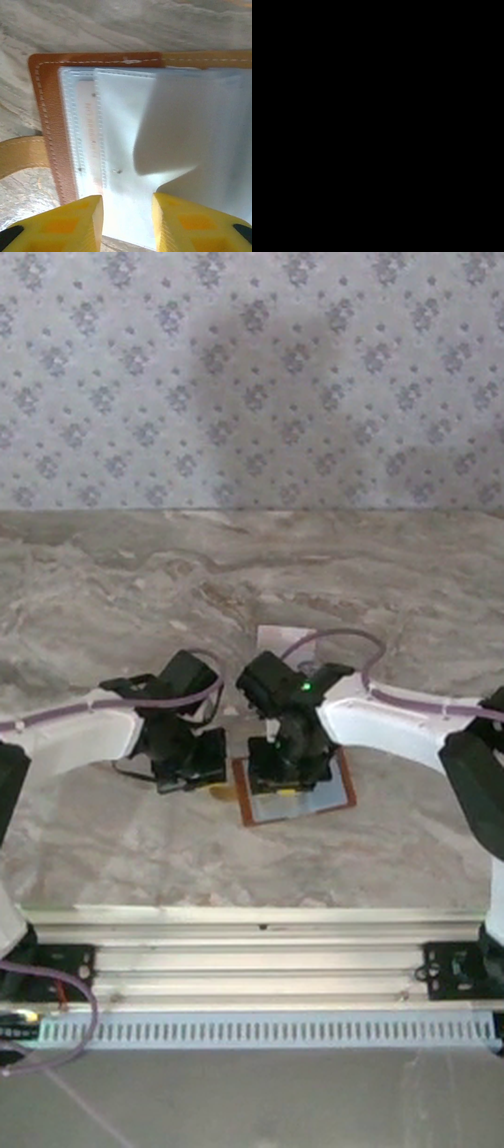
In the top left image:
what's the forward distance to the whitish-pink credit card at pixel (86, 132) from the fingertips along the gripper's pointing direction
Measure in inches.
0.6 inches
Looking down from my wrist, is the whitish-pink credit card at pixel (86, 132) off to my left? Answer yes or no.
yes
